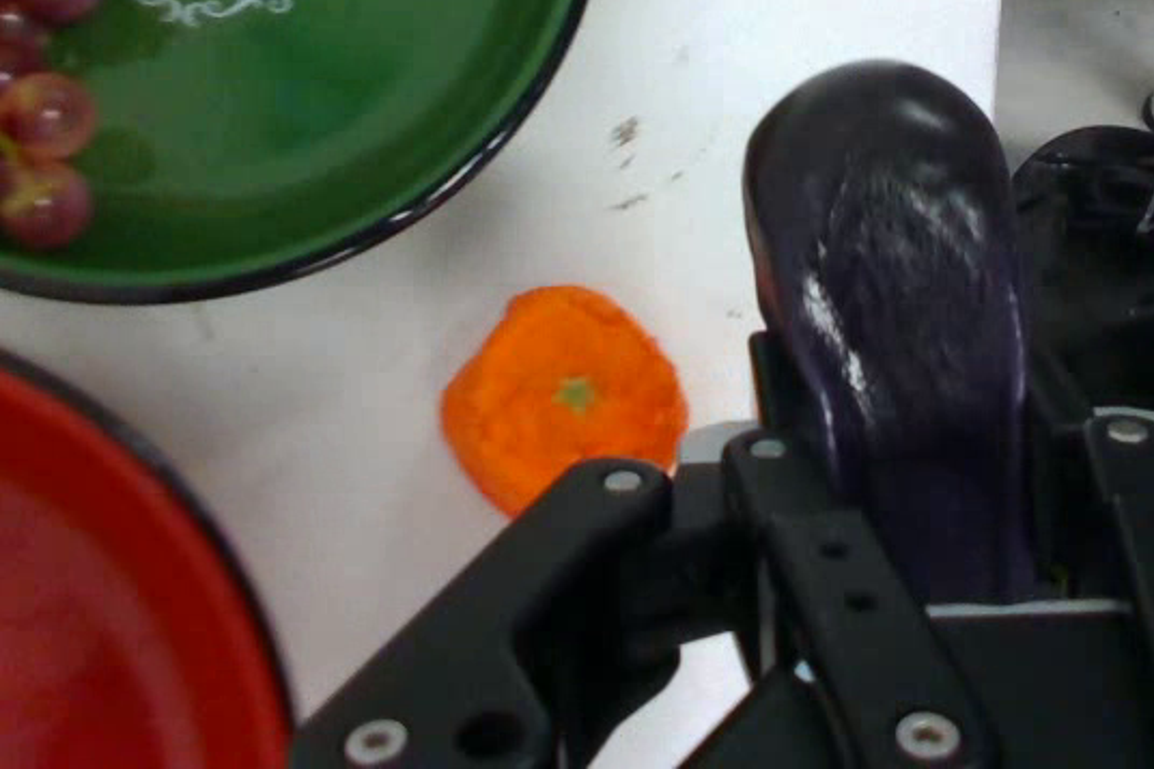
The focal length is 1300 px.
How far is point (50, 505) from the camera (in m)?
0.31
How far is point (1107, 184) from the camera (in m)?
0.80
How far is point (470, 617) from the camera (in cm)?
11.9
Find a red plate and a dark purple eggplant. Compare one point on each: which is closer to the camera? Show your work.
Red plate: at (136, 645), depth ≈ 30.8 cm
Dark purple eggplant: at (877, 177), depth ≈ 17.7 cm
Compare the depths: 17.7 < 30.8
Closer: dark purple eggplant
